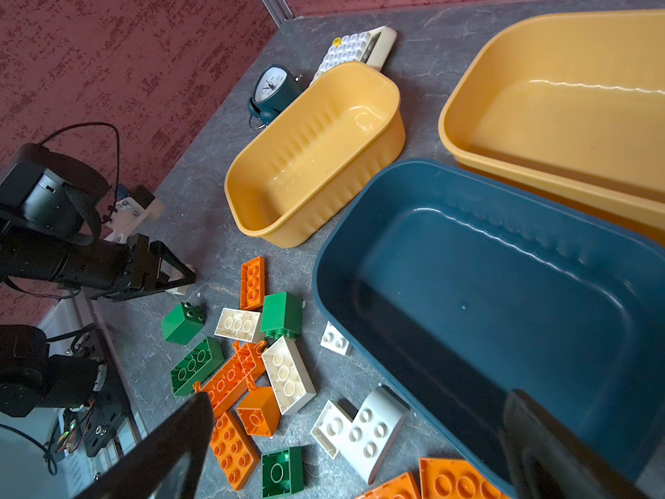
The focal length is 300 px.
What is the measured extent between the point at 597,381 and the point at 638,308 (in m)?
0.057

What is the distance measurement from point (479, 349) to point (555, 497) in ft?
0.619

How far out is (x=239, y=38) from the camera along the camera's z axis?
2.381 feet

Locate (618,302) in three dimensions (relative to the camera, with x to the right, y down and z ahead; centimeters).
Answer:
(21.4, 3.7, 20.8)

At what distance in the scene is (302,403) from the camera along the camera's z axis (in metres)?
0.292

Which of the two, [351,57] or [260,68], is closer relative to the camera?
[351,57]

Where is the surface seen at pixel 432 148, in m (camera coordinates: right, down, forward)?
(0.123, -0.116, 0.353)

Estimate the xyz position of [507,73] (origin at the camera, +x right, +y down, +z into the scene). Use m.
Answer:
(0.191, -0.179, 0.307)

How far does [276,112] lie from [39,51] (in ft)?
1.352

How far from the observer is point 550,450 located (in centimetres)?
6.9

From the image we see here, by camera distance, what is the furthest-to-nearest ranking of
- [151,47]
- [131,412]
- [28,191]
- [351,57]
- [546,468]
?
[151,47] > [351,57] > [131,412] > [28,191] > [546,468]

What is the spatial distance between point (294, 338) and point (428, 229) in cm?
18.5

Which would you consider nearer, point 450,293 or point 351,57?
point 450,293

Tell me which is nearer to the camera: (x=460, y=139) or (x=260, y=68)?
(x=460, y=139)

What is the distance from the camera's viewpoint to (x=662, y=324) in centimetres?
17.7

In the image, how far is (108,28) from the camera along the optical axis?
1.870 feet

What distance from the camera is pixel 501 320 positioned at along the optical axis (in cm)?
24.3

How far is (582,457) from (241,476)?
0.319 meters

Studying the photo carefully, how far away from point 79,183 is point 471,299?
0.395 meters

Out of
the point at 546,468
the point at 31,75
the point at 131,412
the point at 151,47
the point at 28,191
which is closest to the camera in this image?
the point at 546,468

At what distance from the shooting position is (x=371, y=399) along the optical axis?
0.257 m

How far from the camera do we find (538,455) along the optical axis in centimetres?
7.3

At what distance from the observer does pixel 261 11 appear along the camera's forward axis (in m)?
0.735
